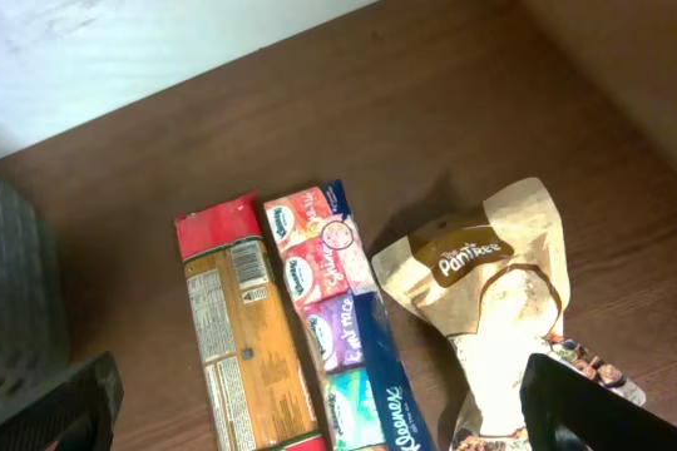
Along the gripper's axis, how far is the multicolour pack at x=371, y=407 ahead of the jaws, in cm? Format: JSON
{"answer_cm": 13}
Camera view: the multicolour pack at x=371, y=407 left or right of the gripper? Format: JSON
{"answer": "right"}
